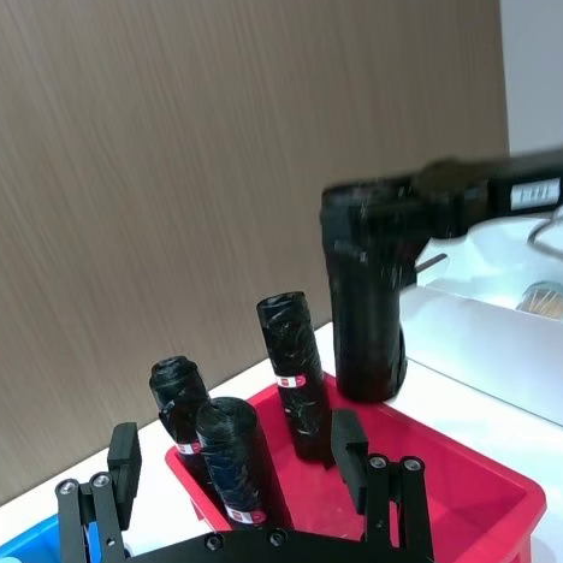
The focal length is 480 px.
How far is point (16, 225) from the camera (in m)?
0.489
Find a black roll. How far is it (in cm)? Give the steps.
Pixel: (236, 454)
Edges: (210, 477), (270, 457)
Apparent size = sqrt((270 - 210)^2 + (477 - 457)^2) = 63 px
True size: about 4.0 cm
Depth = focal length * true size / apparent size = 480 * 4.0 / 63 = 30.5 cm
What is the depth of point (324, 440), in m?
0.439
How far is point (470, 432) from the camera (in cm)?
43.7
